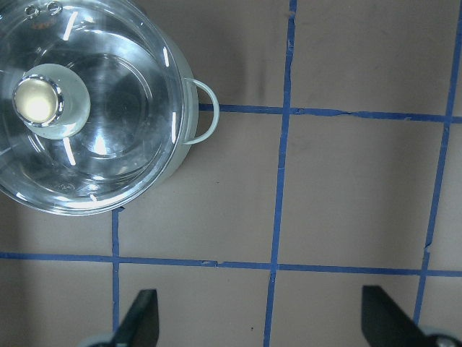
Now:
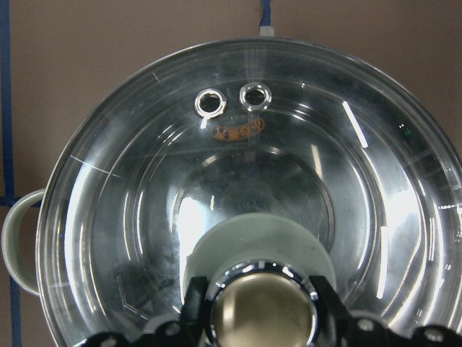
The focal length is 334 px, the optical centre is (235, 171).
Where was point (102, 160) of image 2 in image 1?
out of view
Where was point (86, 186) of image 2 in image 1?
out of view
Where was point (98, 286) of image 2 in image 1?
out of view
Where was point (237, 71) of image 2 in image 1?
out of view
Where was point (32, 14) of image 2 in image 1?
out of view
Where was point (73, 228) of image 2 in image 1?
out of view
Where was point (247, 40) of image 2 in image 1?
out of view
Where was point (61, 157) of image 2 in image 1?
out of view
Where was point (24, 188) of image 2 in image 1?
out of view
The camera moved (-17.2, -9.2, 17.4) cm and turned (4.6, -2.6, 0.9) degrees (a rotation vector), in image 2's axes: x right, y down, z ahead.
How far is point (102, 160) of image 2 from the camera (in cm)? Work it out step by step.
In image 1: out of view, so can't triangulate
Depth by eye ≈ 19.0 cm
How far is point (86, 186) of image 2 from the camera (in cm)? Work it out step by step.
In image 1: out of view, so can't triangulate
Depth by eye ≈ 18.8 cm
